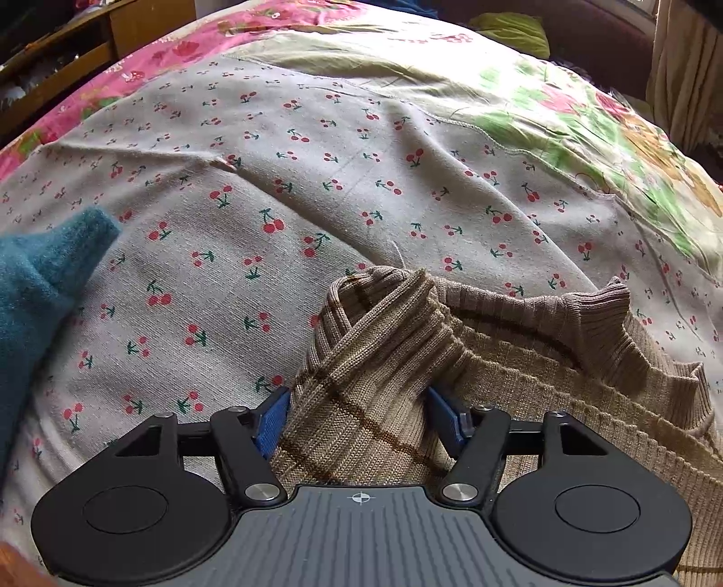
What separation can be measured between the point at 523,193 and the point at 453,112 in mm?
112

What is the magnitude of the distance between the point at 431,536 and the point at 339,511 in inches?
0.67

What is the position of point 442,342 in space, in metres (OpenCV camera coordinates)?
(0.036, 0.014, 0.148)

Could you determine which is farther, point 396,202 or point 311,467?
point 396,202

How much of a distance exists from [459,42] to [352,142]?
1.745 ft

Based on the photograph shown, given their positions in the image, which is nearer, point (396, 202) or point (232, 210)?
point (232, 210)

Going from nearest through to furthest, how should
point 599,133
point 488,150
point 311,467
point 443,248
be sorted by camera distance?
point 311,467, point 443,248, point 488,150, point 599,133

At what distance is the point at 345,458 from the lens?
0.121 m

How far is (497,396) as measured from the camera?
0.147 meters

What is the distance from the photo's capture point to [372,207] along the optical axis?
202 mm

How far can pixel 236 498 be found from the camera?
0.185ft

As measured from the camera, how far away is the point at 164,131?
21.6 cm

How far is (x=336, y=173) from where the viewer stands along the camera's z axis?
0.686 feet

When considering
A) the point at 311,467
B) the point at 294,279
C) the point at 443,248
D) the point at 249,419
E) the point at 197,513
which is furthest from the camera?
the point at 443,248

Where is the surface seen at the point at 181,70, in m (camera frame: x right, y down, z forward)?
(-0.203, -0.270, 0.264)

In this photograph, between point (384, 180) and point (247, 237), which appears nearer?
point (247, 237)

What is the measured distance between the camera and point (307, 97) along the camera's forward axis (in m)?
0.243

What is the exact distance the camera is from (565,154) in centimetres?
25.5

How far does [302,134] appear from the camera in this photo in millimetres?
223

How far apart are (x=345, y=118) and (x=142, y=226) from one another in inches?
6.96

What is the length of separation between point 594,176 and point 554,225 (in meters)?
0.099

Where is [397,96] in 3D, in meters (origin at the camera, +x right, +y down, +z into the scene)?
(0.035, -0.212, 0.283)

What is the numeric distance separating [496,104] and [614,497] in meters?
0.394
